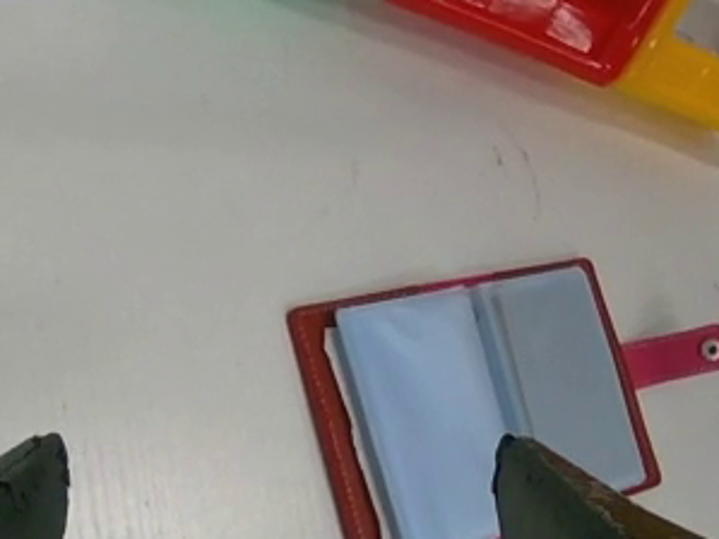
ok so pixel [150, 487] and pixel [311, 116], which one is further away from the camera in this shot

Pixel [311, 116].

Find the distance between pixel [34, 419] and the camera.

27.5 cm.

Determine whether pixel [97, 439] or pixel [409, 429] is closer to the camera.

Pixel [97, 439].

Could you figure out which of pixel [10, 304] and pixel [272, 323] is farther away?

Pixel [272, 323].

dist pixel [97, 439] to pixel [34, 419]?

2.0 cm.

